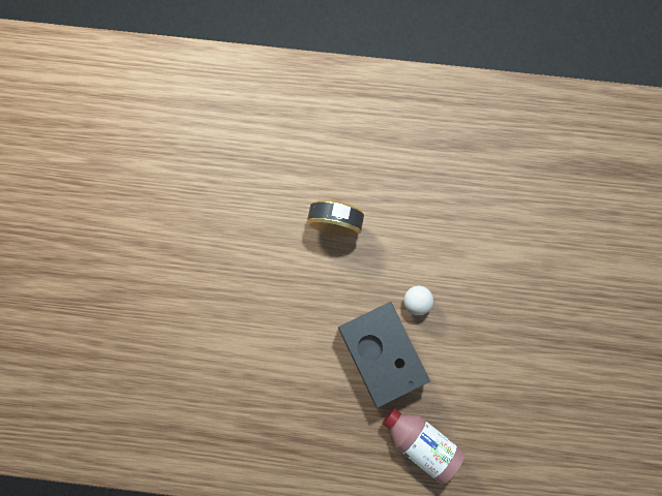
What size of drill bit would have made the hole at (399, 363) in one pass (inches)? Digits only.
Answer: 0.6
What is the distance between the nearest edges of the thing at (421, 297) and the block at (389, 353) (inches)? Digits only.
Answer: 0.8
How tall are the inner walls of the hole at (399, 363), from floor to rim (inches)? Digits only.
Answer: 1.1
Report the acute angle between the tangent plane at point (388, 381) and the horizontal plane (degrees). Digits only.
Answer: 0
